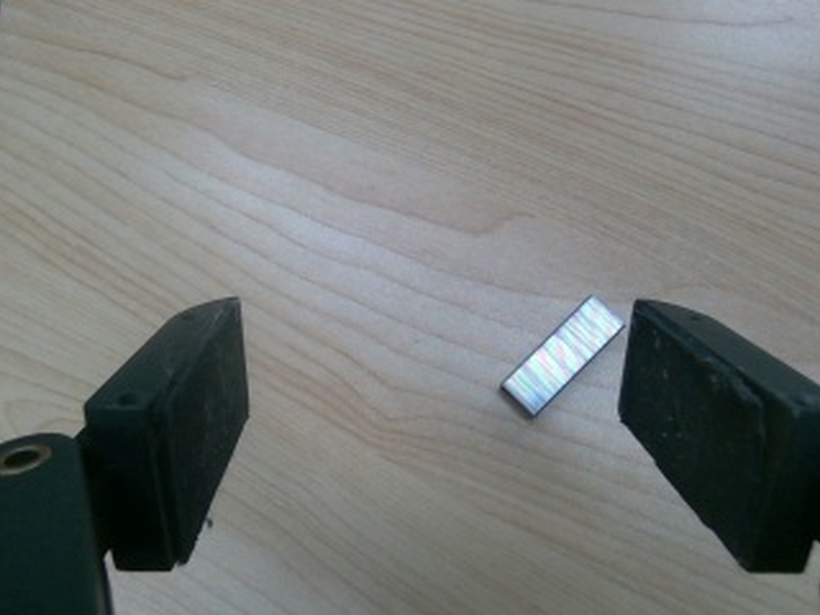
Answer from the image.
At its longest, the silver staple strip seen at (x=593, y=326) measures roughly 3 cm.
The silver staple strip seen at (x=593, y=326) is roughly 1 cm across.
